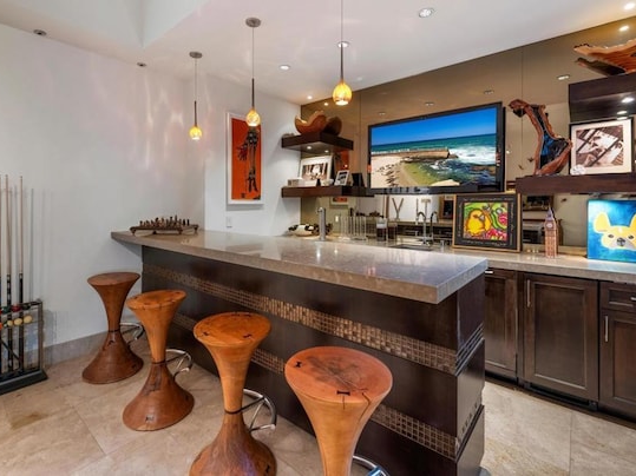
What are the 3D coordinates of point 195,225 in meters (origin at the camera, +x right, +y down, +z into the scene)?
(-1.27, -0.13, 3.44)

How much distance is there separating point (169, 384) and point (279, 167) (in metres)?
3.00

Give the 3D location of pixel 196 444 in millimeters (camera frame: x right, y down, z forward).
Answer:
(-731, 1240, 2003)

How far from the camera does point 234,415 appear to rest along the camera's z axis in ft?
5.87

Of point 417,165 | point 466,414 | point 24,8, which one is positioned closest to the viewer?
point 466,414

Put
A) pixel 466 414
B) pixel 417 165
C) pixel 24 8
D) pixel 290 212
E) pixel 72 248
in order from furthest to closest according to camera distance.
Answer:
pixel 290 212
pixel 417 165
pixel 72 248
pixel 24 8
pixel 466 414

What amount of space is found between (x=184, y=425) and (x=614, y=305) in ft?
9.43

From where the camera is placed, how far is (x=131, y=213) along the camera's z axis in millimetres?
3491

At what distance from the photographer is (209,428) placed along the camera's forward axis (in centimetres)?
216

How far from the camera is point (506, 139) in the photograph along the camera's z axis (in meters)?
3.15

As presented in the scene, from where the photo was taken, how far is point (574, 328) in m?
2.40

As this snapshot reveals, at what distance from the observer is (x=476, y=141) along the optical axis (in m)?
3.32

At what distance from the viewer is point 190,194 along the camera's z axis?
3.86 metres

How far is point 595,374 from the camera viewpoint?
2.33 m

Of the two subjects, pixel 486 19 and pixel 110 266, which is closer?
pixel 486 19

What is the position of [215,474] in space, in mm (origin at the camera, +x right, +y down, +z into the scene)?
(-522, 1197, 1696)

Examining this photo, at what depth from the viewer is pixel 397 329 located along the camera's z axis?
1.66 meters

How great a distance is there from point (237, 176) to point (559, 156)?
3091 millimetres

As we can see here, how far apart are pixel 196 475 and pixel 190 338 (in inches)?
55.7

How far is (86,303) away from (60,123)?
169 cm

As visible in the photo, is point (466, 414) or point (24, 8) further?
point (24, 8)

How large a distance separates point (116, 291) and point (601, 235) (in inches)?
151

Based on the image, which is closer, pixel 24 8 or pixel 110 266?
pixel 24 8
